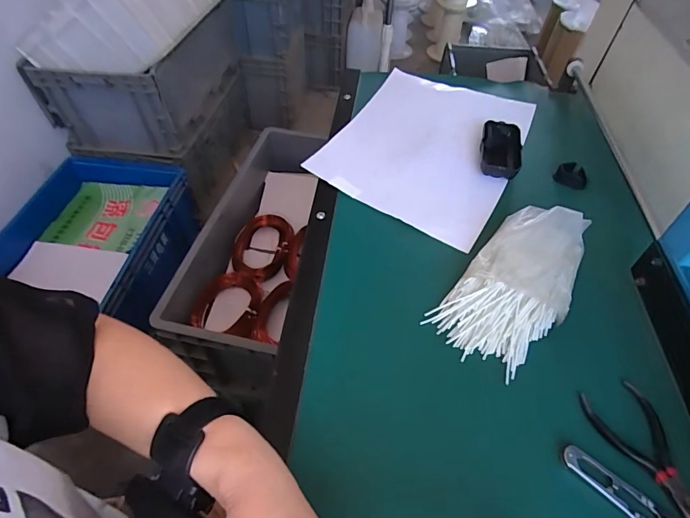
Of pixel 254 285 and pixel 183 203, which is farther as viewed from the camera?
pixel 183 203

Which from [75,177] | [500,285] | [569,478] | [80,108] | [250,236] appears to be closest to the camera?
[569,478]

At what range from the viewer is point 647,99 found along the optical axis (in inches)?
25.24

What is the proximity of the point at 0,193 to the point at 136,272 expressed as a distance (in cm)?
67.7

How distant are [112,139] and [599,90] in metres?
1.407

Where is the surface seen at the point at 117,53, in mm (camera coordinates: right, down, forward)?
(-637, -575, 1139)

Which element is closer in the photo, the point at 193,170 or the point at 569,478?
the point at 569,478

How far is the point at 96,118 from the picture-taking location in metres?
1.311

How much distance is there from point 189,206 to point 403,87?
0.973 metres

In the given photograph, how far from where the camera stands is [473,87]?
2.467 ft

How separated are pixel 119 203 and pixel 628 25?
1.454 m

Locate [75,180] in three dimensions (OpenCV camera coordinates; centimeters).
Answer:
(-94.2, -27.3, 142.1)

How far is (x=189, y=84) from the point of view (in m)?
1.438

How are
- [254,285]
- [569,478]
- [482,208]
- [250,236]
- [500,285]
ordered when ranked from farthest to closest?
[250,236] → [254,285] → [482,208] → [500,285] → [569,478]

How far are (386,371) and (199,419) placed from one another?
191 mm

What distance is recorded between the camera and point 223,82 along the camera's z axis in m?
1.586

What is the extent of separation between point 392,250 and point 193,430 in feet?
0.939

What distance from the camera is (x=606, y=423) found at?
35.4cm

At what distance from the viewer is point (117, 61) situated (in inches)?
45.34

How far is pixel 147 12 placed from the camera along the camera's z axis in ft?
3.614

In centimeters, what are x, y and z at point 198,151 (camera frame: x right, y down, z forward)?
(-56.9, -41.8, 158.5)

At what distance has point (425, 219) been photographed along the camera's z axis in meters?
0.527
